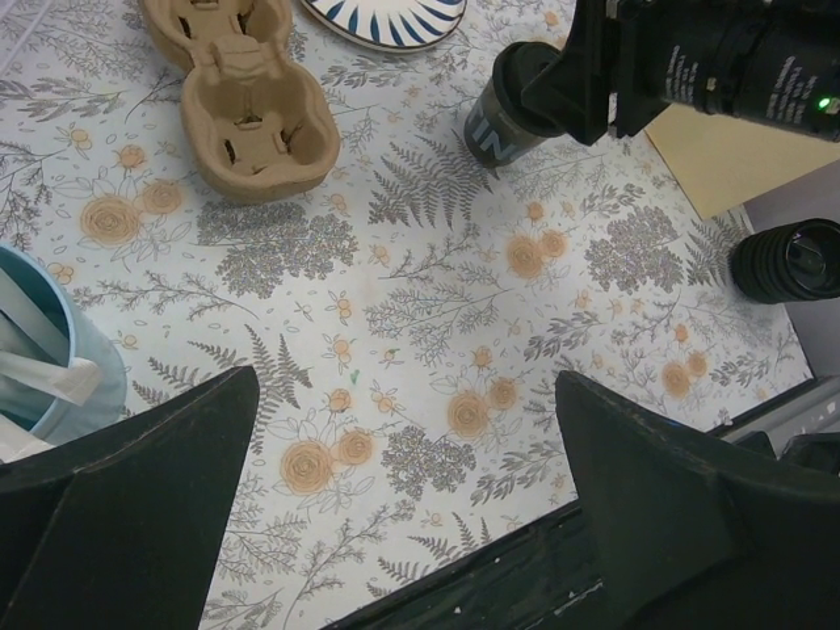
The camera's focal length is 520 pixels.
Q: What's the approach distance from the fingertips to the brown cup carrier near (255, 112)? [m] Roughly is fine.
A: approx. 0.31 meters
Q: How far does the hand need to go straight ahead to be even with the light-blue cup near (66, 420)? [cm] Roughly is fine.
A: approx. 3 centimeters
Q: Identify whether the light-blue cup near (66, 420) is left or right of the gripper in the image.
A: left
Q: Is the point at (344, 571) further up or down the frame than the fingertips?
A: down
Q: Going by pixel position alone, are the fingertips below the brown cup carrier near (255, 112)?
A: yes
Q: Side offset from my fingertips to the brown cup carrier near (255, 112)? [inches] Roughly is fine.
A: left by 5 inches
